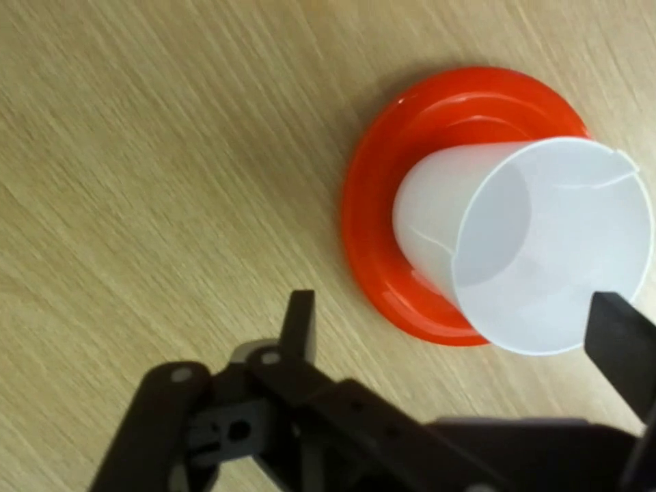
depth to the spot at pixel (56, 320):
0.230 meters
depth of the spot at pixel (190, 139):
0.220 meters
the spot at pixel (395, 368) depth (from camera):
0.257 meters
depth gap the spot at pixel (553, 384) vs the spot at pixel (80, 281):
0.044 meters
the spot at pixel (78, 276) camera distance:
0.227 meters
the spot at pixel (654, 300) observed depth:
0.270 meters
